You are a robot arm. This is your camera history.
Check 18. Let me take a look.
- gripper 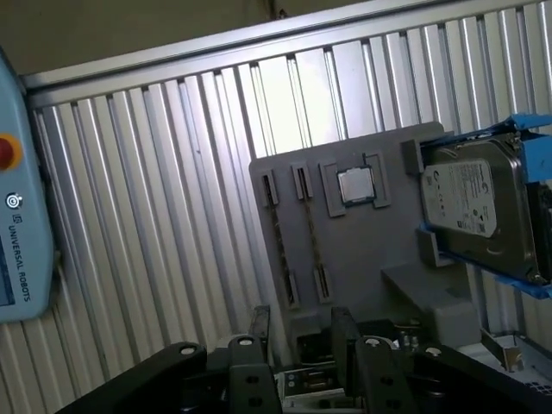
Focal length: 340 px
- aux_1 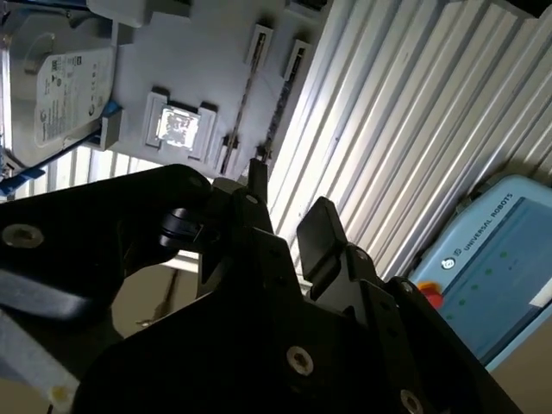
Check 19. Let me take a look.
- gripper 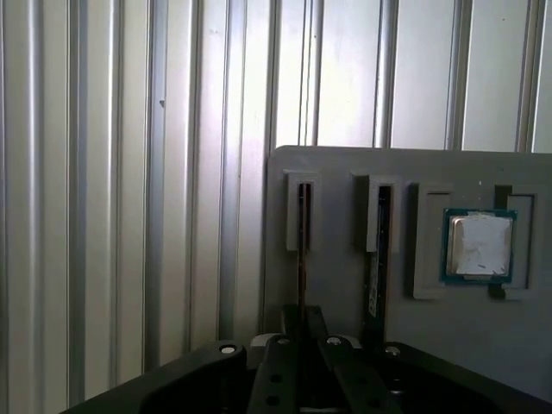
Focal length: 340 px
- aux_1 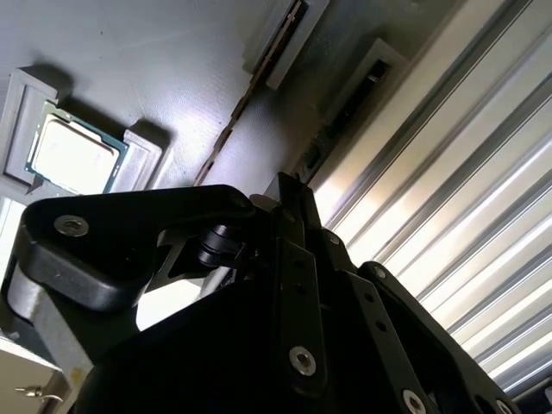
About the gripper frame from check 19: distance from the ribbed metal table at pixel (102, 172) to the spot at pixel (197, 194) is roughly 4.9 centimetres
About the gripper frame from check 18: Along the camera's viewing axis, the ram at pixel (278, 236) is 36.1 centimetres out.
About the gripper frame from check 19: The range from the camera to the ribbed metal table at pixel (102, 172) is 17.4 centimetres.
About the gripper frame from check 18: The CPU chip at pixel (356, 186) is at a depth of 34.4 centimetres.
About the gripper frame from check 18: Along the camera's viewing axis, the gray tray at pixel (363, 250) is 36.1 centimetres out.
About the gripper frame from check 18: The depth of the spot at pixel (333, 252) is 36.2 centimetres.
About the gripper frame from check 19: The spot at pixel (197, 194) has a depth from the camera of 17.6 centimetres.
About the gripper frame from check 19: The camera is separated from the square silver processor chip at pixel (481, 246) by 16.2 centimetres.
